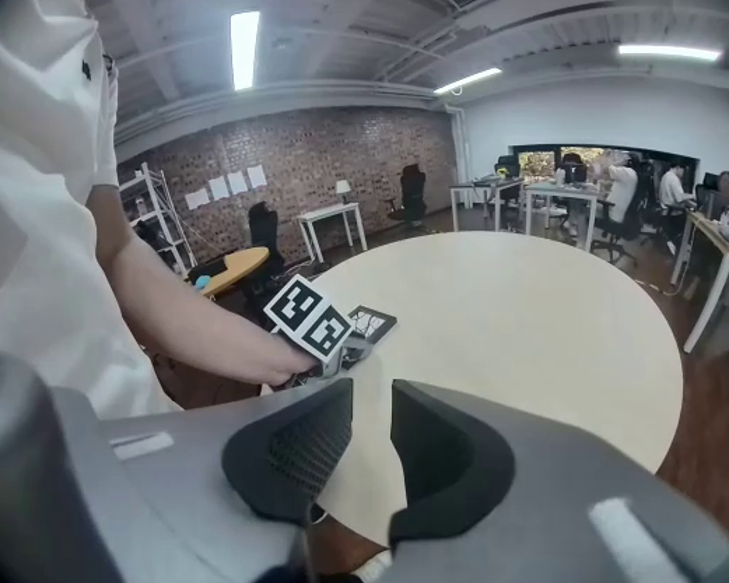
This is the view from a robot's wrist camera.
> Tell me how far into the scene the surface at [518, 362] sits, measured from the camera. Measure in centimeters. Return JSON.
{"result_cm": 26.1}
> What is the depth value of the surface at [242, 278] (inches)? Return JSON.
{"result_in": 46.8}
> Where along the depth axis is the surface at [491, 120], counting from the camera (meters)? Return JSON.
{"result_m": 2.705}
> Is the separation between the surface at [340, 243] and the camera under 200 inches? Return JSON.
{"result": true}
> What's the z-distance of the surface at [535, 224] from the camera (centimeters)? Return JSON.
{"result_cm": 241.6}
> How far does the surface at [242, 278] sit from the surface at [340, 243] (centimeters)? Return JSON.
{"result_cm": 200.3}
